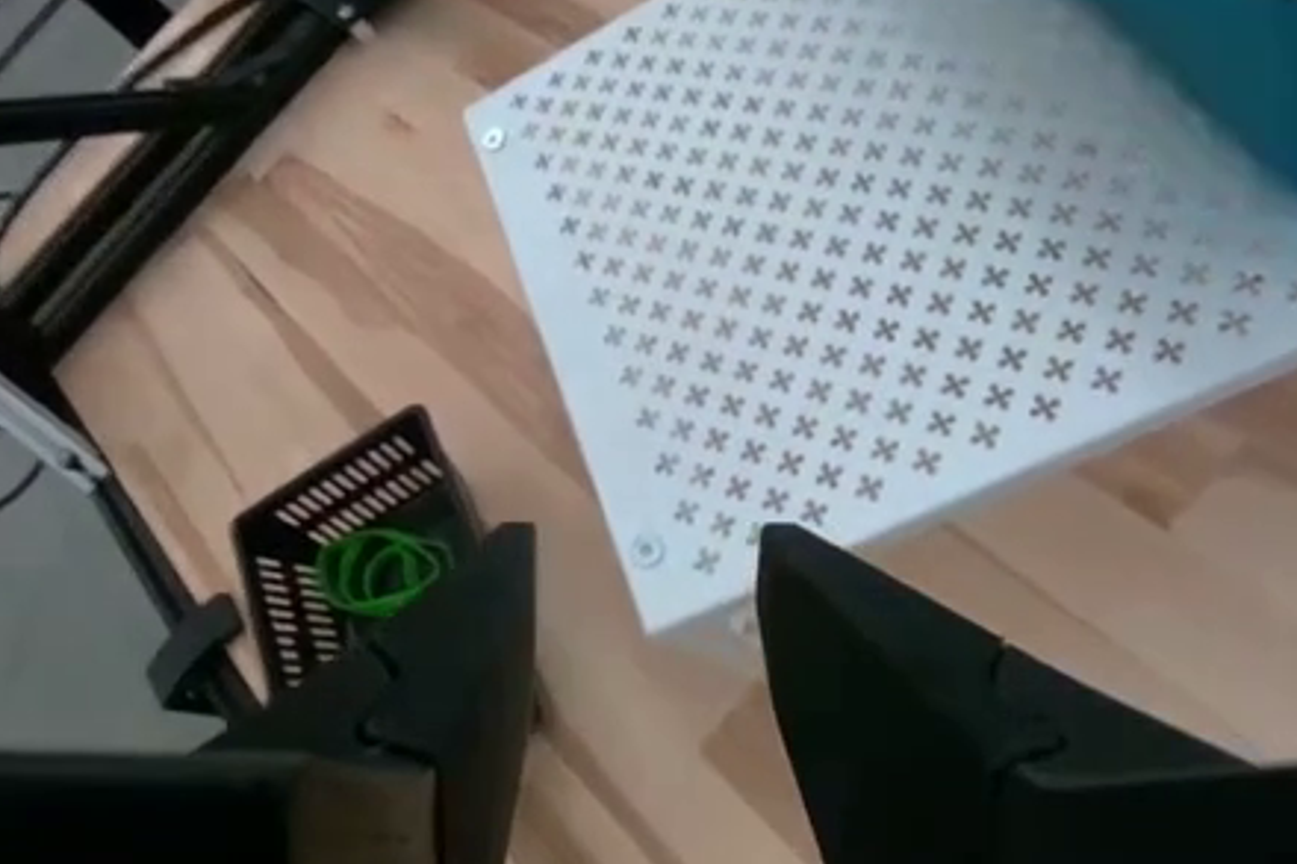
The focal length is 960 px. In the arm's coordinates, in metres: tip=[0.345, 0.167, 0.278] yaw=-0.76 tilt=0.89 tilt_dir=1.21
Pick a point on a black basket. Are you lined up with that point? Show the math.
Black basket: at (384, 485)
Going straight down, the gripper lands at: (932, 752)
Offset right in the image ≈ -0.231 m
Offset up in the image ≈ 0.128 m
Image right, in the arm's axes = (cos(yaw), sin(yaw)) = (cos(-0.76), sin(-0.76)) = (0.725, -0.689)
Image up, in the arm's axes = (-sin(yaw), cos(yaw)) = (0.689, 0.725)
Move = offset right × image right + offset up × image up = -0.231 × (0.725, -0.689) + 0.128 × (0.689, 0.725) = (-0.079, 0.252) m
Goal = tip + move = (0.345, 0.167) + (-0.079, 0.252) = (0.266, 0.419) m
Distance to move = √((-0.079)² + 0.252²) = 0.264 m
Lined up (within 0.02 m)? 0.264 ≥ 0.02, so no
